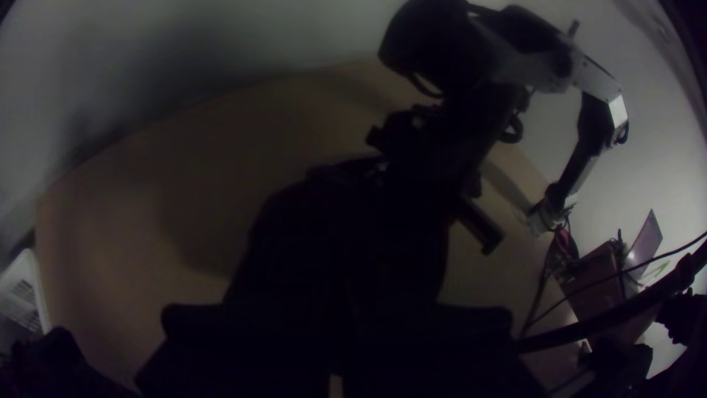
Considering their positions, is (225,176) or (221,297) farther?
(225,176)

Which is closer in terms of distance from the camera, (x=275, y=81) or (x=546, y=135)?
(x=275, y=81)

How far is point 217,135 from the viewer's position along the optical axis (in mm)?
426

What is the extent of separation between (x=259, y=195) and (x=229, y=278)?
5.33 inches

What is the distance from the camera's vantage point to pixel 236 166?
1.308 ft

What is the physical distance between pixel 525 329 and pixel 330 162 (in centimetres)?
49.2

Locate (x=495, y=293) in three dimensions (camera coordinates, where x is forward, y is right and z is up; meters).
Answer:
(0.366, 0.283, -0.159)

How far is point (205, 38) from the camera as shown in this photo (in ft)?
1.444

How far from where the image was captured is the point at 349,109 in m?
0.550

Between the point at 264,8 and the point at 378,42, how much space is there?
51.8 centimetres

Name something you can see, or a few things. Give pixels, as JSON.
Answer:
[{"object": "dark cloth", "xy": [323, 236]}]

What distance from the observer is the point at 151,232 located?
0.988 ft

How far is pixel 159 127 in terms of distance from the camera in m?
0.408

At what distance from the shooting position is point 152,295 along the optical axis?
0.840ft

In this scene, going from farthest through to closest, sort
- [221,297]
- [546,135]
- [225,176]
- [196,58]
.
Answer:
[546,135] > [196,58] > [225,176] > [221,297]

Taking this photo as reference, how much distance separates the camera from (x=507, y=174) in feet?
1.870

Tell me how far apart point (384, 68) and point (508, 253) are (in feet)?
2.127

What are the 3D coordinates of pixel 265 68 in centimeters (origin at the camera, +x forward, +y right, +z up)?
(63.0, -19.9, 38.6)
